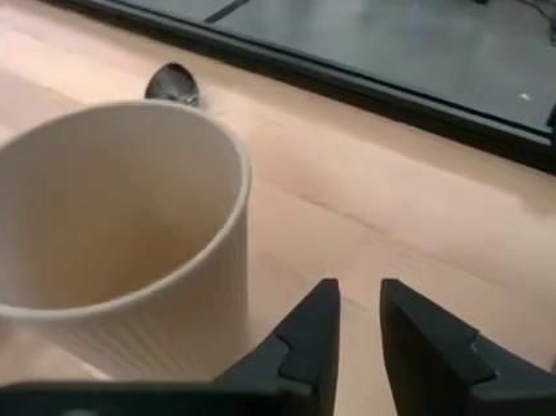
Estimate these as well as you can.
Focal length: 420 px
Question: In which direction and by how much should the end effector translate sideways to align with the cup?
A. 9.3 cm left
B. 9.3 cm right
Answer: A.

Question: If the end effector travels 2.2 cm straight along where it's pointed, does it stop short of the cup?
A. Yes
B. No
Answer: A.

